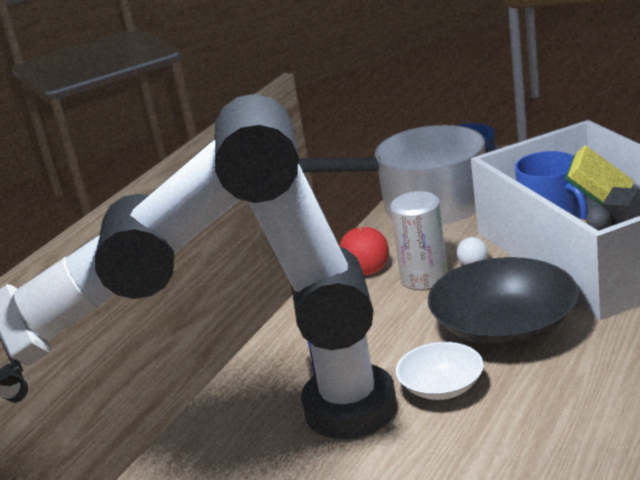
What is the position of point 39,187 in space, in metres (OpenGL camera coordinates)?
(-0.961, 0.180, -3.605)

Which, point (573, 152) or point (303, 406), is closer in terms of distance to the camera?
point (303, 406)

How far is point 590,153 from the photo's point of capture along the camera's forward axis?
143.2 centimetres

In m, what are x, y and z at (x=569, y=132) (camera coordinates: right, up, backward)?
(0.367, 0.158, -1.550)

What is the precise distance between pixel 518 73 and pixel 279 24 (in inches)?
43.84

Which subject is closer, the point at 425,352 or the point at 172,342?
the point at 425,352

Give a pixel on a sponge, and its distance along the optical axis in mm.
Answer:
(595, 175), 1411 mm

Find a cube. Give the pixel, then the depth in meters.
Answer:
[622,204], 1.351 meters

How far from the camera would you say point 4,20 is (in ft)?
10.636

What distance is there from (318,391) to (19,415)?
476 mm

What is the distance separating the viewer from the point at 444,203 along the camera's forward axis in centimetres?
158.7

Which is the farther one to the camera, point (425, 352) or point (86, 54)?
point (86, 54)

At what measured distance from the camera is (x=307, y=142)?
141.14 inches

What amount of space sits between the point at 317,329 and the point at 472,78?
290.4 centimetres

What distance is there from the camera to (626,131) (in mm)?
3255

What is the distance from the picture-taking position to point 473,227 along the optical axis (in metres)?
1.580

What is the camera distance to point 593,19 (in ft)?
14.006

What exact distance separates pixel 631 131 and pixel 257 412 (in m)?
2.312

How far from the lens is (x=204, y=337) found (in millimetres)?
1813
